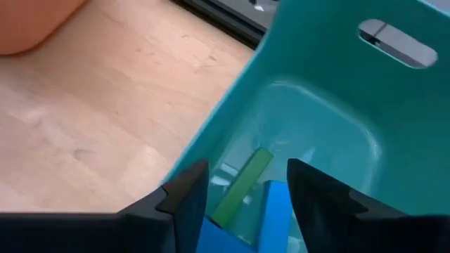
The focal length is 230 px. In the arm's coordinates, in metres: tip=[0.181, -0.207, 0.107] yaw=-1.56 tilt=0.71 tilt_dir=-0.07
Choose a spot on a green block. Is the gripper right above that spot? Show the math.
Green block: at (242, 186)
Going straight down, the gripper lands at: (230, 186)
Gap right in the image ≈ 0.011 m
Gap up in the image ≈ 0.000 m
Image right, in the arm's axes = (cos(yaw), sin(yaw)) = (cos(-1.56), sin(-1.56)) = (0.011, -1.000)
Image up, in the arm's axes = (-sin(yaw), cos(yaw)) = (1.000, 0.011)
Move = gap right * image right + gap up * image up = 0.011 * (0.011, -1.000) + 0.000 * (1.000, 0.011) = (0.000, -0.011) m
Target = tip + move = (0.181, -0.207) + (0.000, -0.011) = (0.181, -0.218) m
Length of the move = sqrt(0.000^2 + (-0.011)^2) = 0.011 m
Lined up (within 0.02 m)? 0.011 < 0.02, so yes
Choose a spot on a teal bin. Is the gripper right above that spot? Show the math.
Teal bin: at (317, 91)
Going straight down, the gripper lands at: (230, 186)
Gap right in the image ≈ 0.098 m
Gap up in the image ≈ 0.103 m
Image right, in the arm's axes = (cos(yaw), sin(yaw)) = (cos(-1.56), sin(-1.56)) = (0.011, -1.000)
Image up, in the arm's axes = (-sin(yaw), cos(yaw)) = (1.000, 0.011)
Move = gap right * image right + gap up * image up = 0.098 * (0.011, -1.000) + 0.103 * (1.000, 0.011) = (0.104, -0.097) m
Target = tip + move = (0.181, -0.207) + (0.104, -0.097) = (0.285, -0.304) m
Length of the move = sqrt(0.104^2 + (-0.097)^2) = 0.142 m
Lined up (within 0.02 m)? 0.142 >= 0.02, so no
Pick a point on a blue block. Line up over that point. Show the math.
Blue block: at (277, 210)
Going straight down, the gripper lands at: (230, 186)
Gap right in the image ≈ 0.040 m
Gap up in the image ≈ -0.021 m
Image right, in the arm's axes = (cos(yaw), sin(yaw)) = (cos(-1.56), sin(-1.56)) = (0.011, -1.000)
Image up, in the arm's axes = (-sin(yaw), cos(yaw)) = (1.000, 0.011)
Move = gap right * image right + gap up * image up = 0.040 * (0.011, -1.000) + (-0.021) * (1.000, 0.011) = (-0.021, -0.040) m
Target = tip + move = (0.181, -0.207) + (-0.021, -0.040) = (0.160, -0.247) m
Length of the move = sqrt((-0.021)^2 + (-0.040)^2) = 0.045 m
Lined up already (within 0.02 m)? 0.045 >= 0.02, so no
